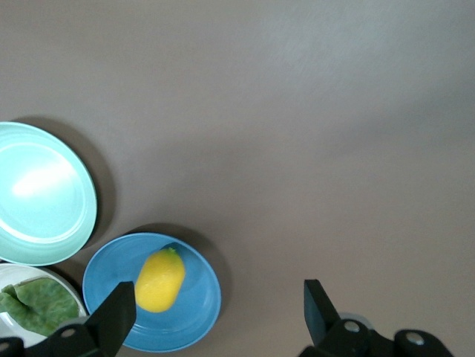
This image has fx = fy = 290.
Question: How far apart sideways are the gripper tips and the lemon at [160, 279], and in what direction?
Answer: Something like 89 mm left.

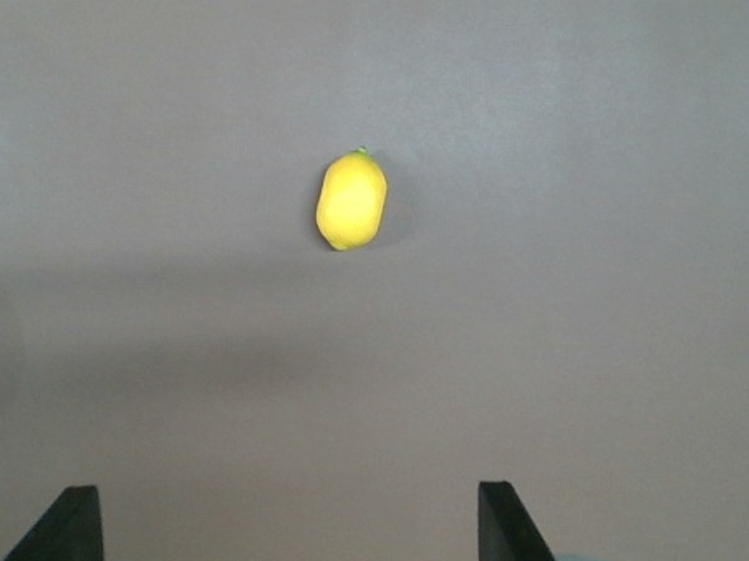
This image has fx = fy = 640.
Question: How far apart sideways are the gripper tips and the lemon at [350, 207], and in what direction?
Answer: Something like 29 mm right.

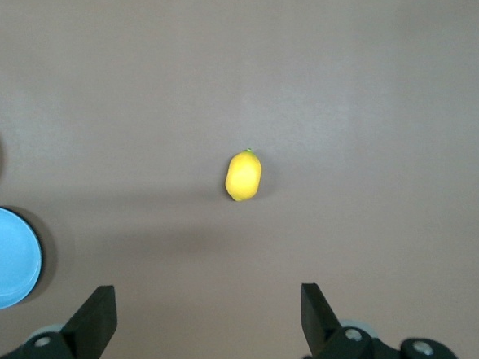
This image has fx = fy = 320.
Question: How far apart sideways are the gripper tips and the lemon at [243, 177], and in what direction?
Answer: Something like 36 mm right.

